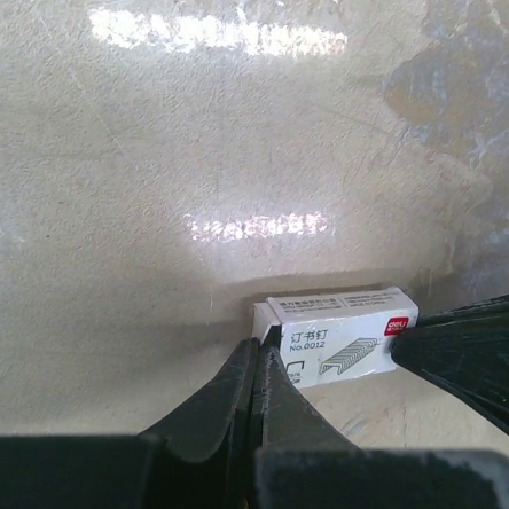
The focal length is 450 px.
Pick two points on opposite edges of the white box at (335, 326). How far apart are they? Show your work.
Real span ≈ 3.2 cm
Opposite edges: (333, 294), (340, 379)
Apparent span = sqrt((340 - 333)^2 + (379 - 294)^2) = 85 px
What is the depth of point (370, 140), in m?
0.156
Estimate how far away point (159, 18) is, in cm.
11.8
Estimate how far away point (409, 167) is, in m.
0.166
